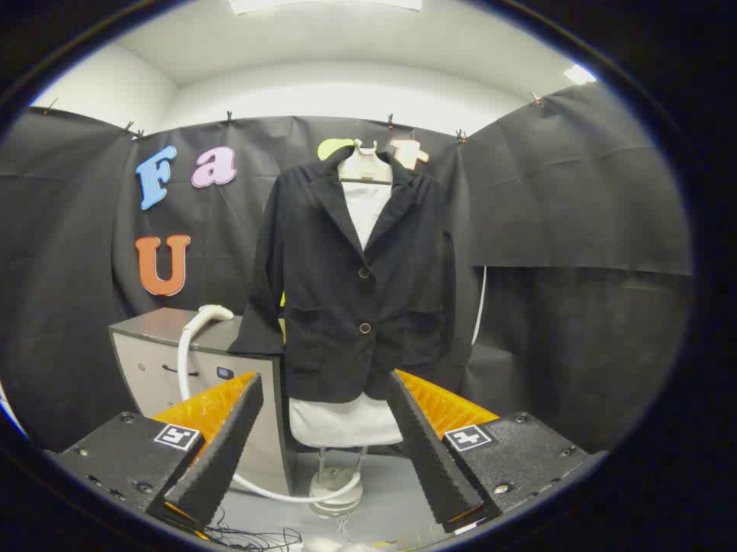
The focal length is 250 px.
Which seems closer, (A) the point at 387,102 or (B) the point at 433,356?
(B) the point at 433,356

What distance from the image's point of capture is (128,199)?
0.686 meters

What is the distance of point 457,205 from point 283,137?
0.874 meters

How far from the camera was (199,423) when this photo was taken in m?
0.064

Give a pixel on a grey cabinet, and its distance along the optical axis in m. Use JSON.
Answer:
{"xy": [177, 360], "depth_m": 0.388}

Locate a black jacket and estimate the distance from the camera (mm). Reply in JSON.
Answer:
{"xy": [354, 284], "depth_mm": 484}

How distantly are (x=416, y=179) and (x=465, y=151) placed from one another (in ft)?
2.622

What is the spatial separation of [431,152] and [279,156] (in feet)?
2.347

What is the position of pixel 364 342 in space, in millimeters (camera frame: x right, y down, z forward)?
(-6, 152, 480)

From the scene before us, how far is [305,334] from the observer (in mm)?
462

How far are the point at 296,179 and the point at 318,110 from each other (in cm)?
77.8

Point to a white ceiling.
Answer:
[331, 46]

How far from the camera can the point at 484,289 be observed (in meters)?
1.054

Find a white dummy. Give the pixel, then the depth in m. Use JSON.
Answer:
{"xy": [367, 195], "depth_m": 0.525}

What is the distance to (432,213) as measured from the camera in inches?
21.50

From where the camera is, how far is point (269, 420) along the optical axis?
1.587 feet

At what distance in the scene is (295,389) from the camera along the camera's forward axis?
1.461 feet

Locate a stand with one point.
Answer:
(335, 491)

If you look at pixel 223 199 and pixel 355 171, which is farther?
pixel 223 199

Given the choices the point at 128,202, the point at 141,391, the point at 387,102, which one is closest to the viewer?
the point at 141,391

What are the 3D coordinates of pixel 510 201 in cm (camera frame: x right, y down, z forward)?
(58.0, -33.5, 82.0)

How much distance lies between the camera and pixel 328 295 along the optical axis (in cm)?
47.3
